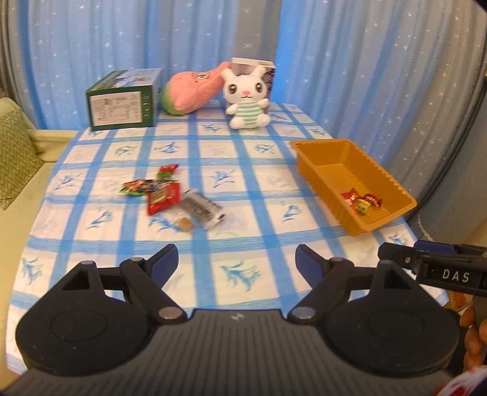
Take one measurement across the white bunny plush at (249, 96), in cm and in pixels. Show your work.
Physical size ~ 11.6 cm
Opposite edges: (225, 99), (266, 95)
Size in the image = sqrt((266 - 225)**2 + (99 - 95)**2) = 41 px
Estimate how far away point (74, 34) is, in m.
0.66
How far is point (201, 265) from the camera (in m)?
0.33
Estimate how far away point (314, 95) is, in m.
0.87
